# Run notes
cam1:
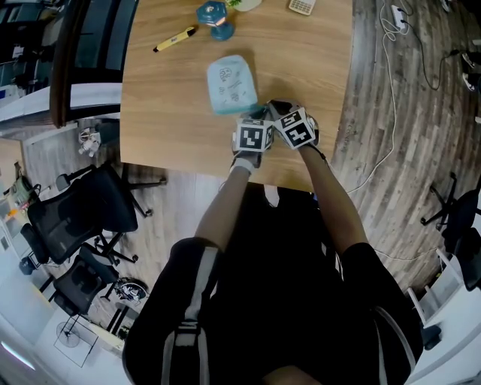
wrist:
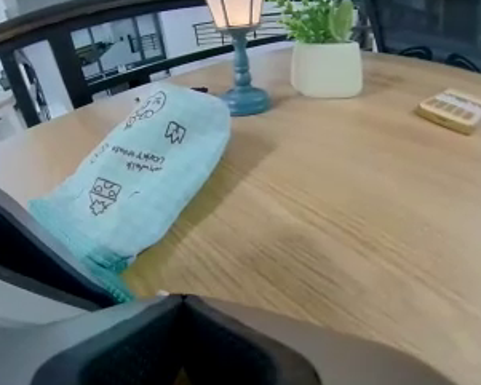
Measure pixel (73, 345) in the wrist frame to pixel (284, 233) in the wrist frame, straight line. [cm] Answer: 12.0 centimeters
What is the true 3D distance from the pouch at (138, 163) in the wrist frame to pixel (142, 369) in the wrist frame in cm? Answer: 13.7 centimeters
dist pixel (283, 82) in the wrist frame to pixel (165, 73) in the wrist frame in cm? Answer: 45.4 centimeters
